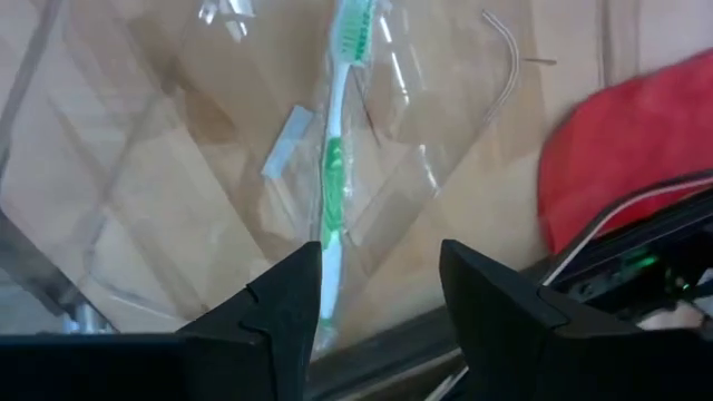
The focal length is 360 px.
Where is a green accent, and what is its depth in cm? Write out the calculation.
Location: (332, 176)
Endpoints: (331, 233), (336, 138)
Size in the image = √((336 − 331)² + (233 − 138)²) = 95 px
Physical size ≈ 5.2 cm
Distance = focal length × physical size / size in the image = 360 × 5.2 / 95 = 19.7 cm
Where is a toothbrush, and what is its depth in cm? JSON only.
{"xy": [350, 35], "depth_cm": 16.4}
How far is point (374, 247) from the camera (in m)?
0.214
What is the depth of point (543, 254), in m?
0.239
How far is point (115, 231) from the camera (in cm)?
18.1
